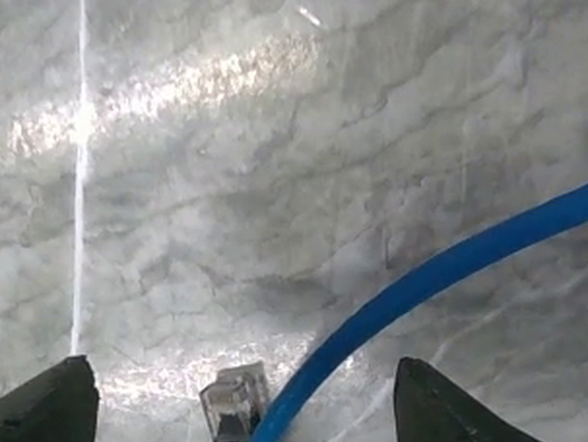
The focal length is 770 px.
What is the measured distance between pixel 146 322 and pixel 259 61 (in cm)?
7.1

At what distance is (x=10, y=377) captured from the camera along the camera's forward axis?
20.6 cm

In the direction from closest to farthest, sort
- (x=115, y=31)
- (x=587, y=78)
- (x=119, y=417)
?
1. (x=587, y=78)
2. (x=115, y=31)
3. (x=119, y=417)

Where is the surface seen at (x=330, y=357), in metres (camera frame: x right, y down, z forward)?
(0.008, 0.028, 0.157)

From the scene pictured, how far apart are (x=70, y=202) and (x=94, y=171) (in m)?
0.011

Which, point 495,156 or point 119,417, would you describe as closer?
point 495,156

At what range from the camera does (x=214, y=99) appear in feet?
0.575

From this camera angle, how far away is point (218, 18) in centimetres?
17.1

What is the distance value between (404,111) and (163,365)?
8.7cm

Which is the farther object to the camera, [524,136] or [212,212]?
[212,212]

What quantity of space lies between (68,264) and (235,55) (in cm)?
6.9

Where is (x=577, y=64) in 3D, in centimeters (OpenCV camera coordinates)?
(5.6, -3.1, 15.5)

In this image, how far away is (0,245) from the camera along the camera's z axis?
198mm

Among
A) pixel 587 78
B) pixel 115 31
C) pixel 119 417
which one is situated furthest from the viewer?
pixel 119 417

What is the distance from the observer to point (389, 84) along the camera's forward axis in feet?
0.541

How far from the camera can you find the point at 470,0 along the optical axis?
0.158 metres

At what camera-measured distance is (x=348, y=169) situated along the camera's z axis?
6.72 inches

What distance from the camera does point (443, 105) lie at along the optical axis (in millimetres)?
163

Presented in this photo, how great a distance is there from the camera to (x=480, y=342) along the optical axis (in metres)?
0.171

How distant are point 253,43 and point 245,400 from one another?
0.280 ft

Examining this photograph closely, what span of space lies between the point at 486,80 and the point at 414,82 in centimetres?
1.5

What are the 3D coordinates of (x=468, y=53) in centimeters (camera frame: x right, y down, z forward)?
(3.5, -3.4, 16.0)

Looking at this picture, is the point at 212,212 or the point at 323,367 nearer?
the point at 323,367
